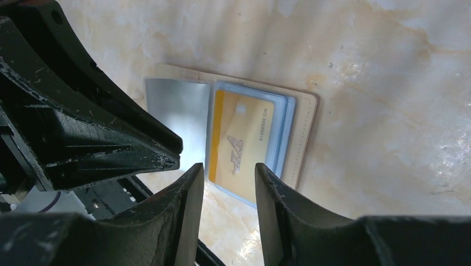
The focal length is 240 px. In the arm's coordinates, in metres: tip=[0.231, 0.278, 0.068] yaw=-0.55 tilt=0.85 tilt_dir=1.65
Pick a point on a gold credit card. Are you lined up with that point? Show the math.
Gold credit card: pixel (242, 112)
Going straight down, the gripper lands at: (261, 151)
Offset right in the image ~ -0.017 m
Offset up in the image ~ 0.028 m
Image right, in the arm's axes = (cos(yaw), sin(yaw)) = (cos(-0.55), sin(-0.55)) = (0.853, -0.523)
Image up, in the arm's axes = (-sin(yaw), cos(yaw)) = (0.523, 0.853)
Move = offset right * image right + offset up * image up = -0.017 * (0.853, -0.523) + 0.028 * (0.523, 0.853) = (0.000, 0.033) m
Goal = tip + move = (0.231, 0.278) + (0.000, 0.033) = (0.231, 0.311) m
Length of the move = sqrt(0.000**2 + 0.033**2) = 0.033 m
Lined up (within 0.02 m)? 0.033 >= 0.02, so no
